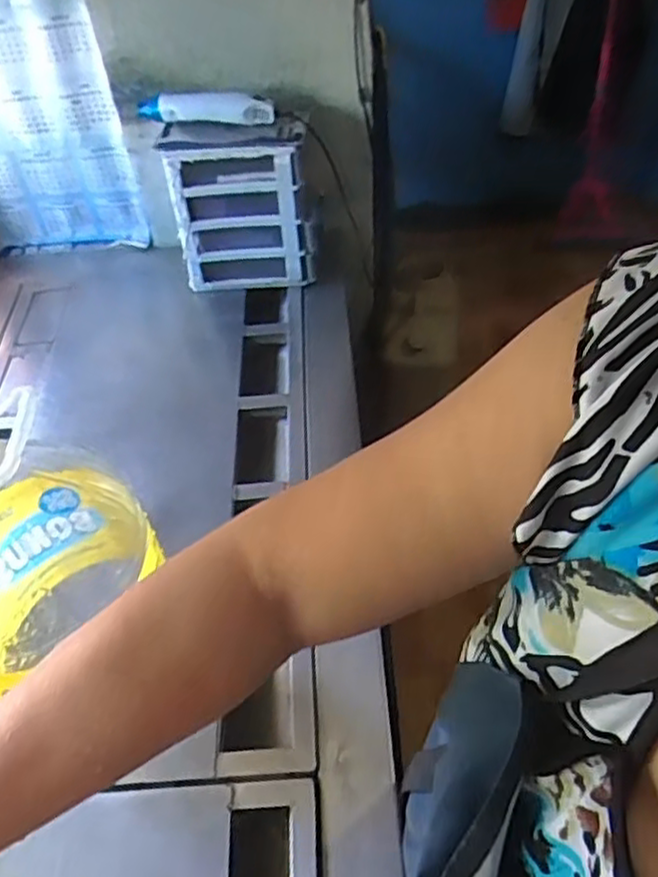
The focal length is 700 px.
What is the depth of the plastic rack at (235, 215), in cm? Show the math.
Opposite edges: (235, 125), (235, 289)
True span ≈ 28.2 cm
Apparent span = 289 - 125 = 164 px
Depth = focal length * true span / apparent span = 700 * 28.2 / 164 = 120.4 cm
